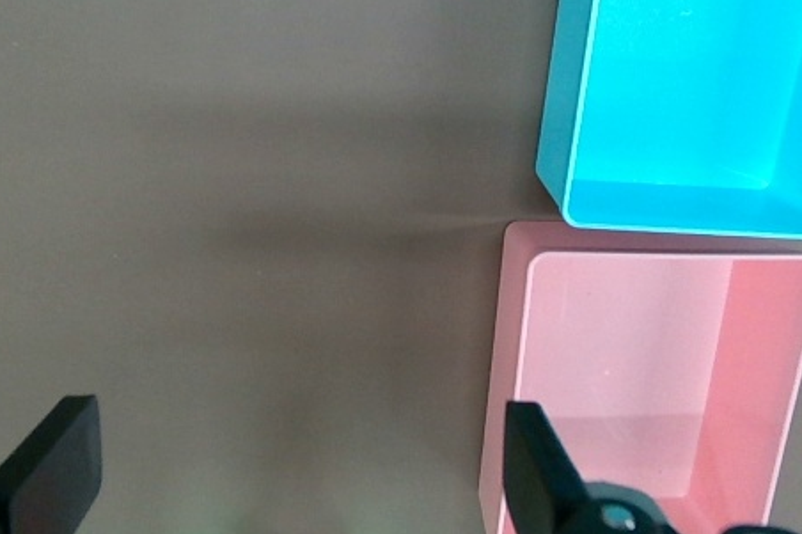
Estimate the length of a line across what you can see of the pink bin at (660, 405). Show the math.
Actual size ≈ 24.9 cm
Opposite edges: (488, 393), (788, 426)
Size in pixels = sqrt((788 - 488)^2 + (426 - 393)^2) = 302 px
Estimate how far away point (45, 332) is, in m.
0.621
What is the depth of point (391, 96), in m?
0.584
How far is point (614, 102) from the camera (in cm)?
59.3
